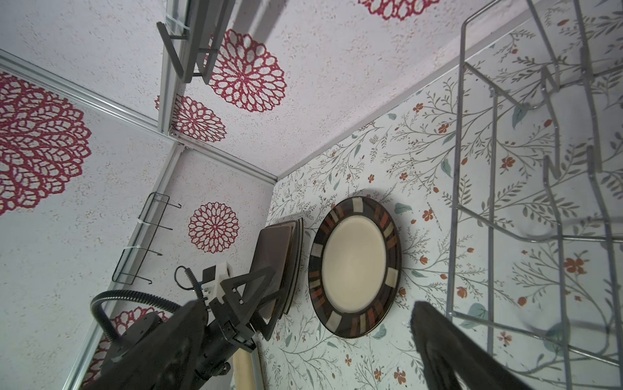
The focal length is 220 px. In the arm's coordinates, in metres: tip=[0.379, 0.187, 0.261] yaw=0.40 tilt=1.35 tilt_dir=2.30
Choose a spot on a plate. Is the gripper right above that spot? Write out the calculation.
Plate: at (355, 255)
Going straight down, the gripper lands at: (522, 352)
Gap right in the picture ≈ -0.179 m
Gap up in the picture ≈ 0.157 m
Picture right, in the arm's axes = (cos(yaw), sin(yaw)) = (cos(0.40), sin(0.40)) = (0.921, 0.389)
Picture up, in the arm's axes = (-sin(yaw), cos(yaw)) = (-0.389, 0.921)
Move = gap right · picture right + gap up · picture up = -0.179 · (0.921, 0.389) + 0.157 · (-0.389, 0.921) = (-0.226, 0.075) m
Goal = tip + move = (0.379, 0.187) + (-0.226, 0.075) = (0.153, 0.262) m
Distance to move = √((-0.226)² + 0.075²) = 0.238 m
Lined up (within 0.02 m)? 0.238 ≥ 0.02, so no
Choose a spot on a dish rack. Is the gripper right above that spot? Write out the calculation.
Dish rack: at (550, 85)
Going straight down, the gripper lands at: (522, 352)
Gap right in the picture ≈ 0.152 m
Gap up in the picture ≈ 0.223 m
Picture right, in the arm's axes = (cos(yaw), sin(yaw)) = (cos(0.40), sin(0.40)) = (0.921, 0.389)
Picture up, in the arm's axes = (-sin(yaw), cos(yaw)) = (-0.389, 0.921)
Move = gap right · picture right + gap up · picture up = 0.152 · (0.921, 0.389) + 0.223 · (-0.389, 0.921) = (0.053, 0.265) m
Goal = tip + move = (0.379, 0.187) + (0.053, 0.265) = (0.432, 0.452) m
Distance to move = √(0.053² + 0.265²) = 0.270 m
Lined up (within 0.02 m)? 0.270 ≥ 0.02, so no
